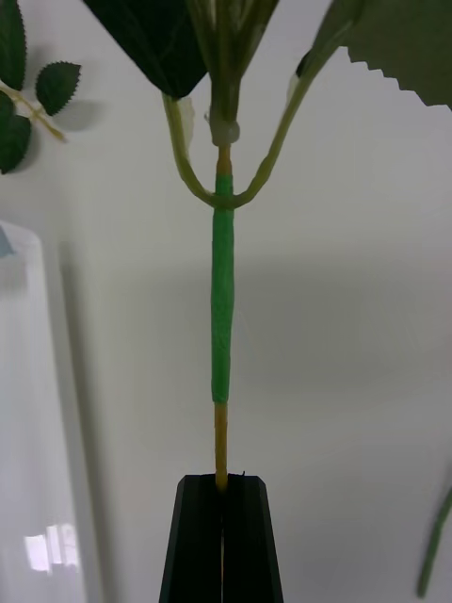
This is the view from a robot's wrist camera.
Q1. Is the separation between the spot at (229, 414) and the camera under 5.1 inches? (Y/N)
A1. N

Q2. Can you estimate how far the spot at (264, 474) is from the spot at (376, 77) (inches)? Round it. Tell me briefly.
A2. ~13 inches

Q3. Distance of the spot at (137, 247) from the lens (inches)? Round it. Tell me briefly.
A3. Depth: 11 inches.

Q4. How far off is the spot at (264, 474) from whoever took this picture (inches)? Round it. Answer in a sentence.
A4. The camera is 12 inches from the spot at (264, 474).

